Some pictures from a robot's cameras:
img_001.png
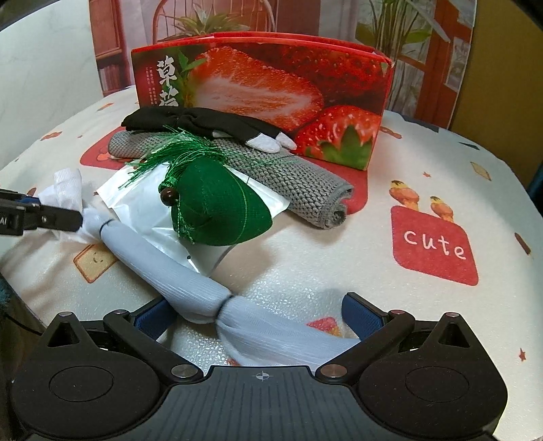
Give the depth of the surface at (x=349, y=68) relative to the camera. It's 185 mm away.
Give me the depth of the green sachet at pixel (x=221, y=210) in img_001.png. 143 mm from the camera.
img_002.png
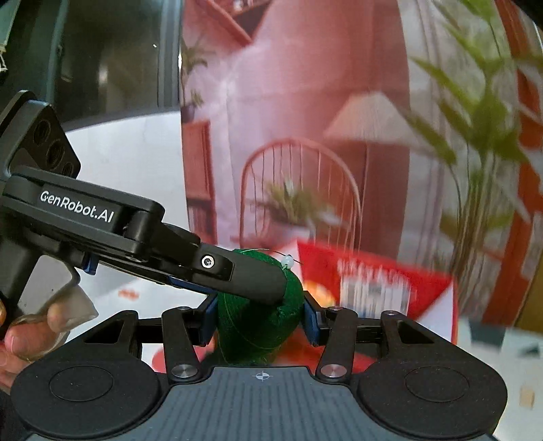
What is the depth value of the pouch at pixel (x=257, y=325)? Estimated at 119 mm.
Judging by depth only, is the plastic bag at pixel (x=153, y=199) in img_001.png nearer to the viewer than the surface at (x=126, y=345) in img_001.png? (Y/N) N
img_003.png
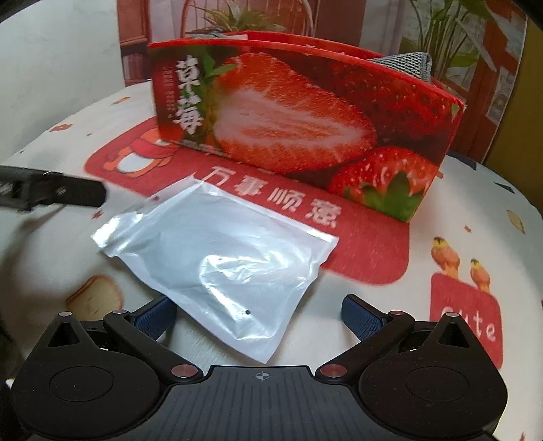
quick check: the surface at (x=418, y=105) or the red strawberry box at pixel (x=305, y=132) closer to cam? The surface at (x=418, y=105), it seems.
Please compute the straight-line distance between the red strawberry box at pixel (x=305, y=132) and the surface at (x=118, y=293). The distance is about 197 mm.
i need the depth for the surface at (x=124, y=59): Approximately 711 mm.
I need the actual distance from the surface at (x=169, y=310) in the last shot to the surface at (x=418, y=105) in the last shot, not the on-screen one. Around 219 mm, point to point.
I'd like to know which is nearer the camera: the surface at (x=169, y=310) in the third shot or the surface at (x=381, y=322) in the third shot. The surface at (x=381, y=322) in the third shot is closer.
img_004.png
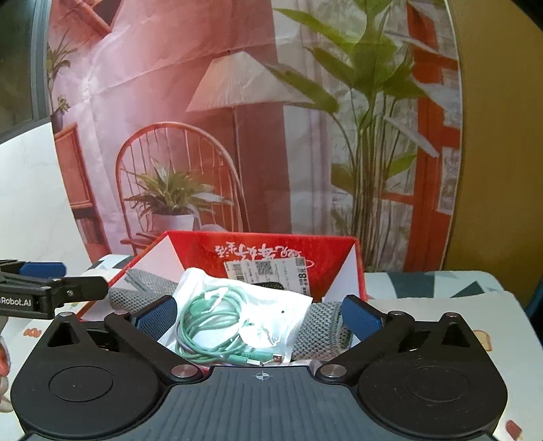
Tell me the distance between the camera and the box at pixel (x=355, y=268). It's about 287 mm away.
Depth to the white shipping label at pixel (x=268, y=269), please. I'd say 387 mm.
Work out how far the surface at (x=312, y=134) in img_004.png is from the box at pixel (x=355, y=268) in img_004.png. They're about 324 mm apart.
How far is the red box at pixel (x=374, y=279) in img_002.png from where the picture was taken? 397 mm, roughly.
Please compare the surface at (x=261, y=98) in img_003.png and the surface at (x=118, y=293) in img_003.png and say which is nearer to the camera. The surface at (x=118, y=293) in img_003.png is closer.
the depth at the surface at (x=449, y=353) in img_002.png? About 52 mm.
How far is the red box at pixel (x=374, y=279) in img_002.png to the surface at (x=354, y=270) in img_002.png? My estimate is 39 mm.
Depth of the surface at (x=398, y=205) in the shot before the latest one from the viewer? Around 208 mm.
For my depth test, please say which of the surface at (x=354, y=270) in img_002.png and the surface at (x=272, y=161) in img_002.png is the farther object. The surface at (x=272, y=161) in img_002.png is farther.
